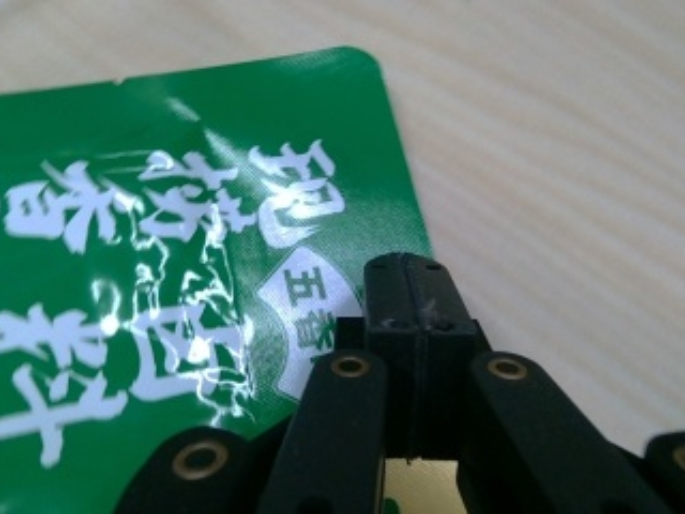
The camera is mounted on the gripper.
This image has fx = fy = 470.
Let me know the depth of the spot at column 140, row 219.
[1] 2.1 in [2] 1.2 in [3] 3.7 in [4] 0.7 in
3
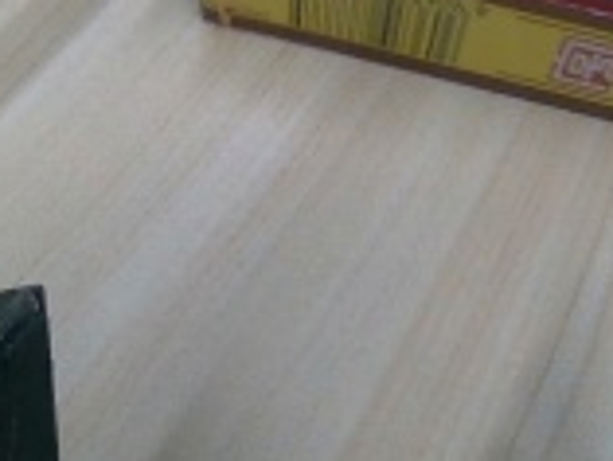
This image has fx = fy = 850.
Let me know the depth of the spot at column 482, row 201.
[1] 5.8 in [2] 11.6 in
1
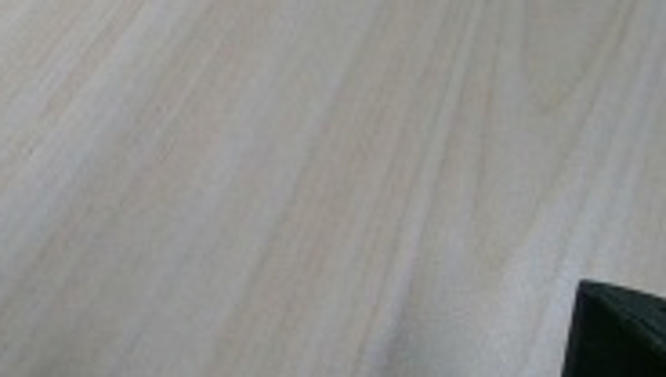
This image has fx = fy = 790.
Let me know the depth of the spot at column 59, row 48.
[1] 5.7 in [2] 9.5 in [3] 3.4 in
1
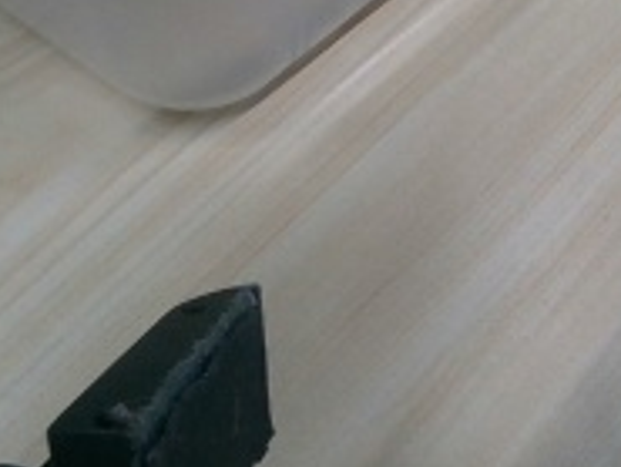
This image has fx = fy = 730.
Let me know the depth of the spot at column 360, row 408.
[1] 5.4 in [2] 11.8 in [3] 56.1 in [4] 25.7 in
1
